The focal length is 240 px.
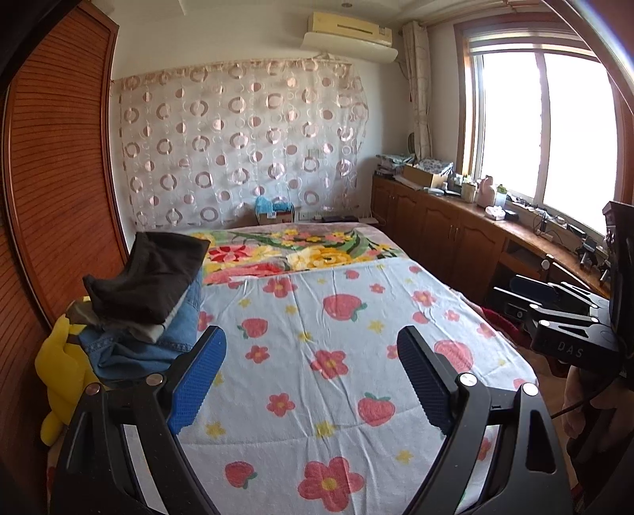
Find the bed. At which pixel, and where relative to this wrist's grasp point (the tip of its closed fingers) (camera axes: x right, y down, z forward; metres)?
(317, 357), offset (0.010, 0.099, 0.224)

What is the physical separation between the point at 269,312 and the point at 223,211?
1.896 meters

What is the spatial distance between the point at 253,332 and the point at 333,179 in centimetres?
209.1

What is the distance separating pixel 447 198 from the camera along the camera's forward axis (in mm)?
1591

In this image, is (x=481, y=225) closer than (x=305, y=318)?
No

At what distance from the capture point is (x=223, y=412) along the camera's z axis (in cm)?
26.2

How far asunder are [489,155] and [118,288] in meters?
2.364

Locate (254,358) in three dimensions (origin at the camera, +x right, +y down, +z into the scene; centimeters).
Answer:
(-8.4, 13.6, 34.6)

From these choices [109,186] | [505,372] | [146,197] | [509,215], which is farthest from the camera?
[146,197]

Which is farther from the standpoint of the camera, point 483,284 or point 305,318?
point 483,284

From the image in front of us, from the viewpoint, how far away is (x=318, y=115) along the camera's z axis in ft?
6.193

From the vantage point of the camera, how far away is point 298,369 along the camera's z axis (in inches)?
13.10

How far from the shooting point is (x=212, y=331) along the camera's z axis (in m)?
0.105

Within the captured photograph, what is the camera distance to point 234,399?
11.08 inches

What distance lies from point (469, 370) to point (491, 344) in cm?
9.3

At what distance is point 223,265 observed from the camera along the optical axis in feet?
3.649

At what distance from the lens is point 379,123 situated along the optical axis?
2.054 metres

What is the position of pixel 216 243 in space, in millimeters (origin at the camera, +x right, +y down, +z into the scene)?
(-541, -141, 1327)

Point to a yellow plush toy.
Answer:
(63,372)
